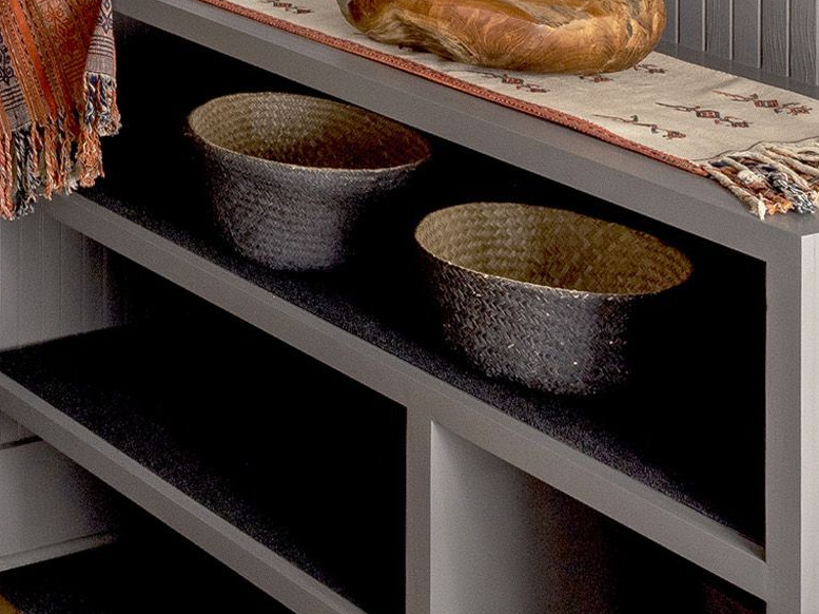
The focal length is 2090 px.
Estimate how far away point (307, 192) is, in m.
2.303
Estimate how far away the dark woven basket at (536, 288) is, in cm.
203.5
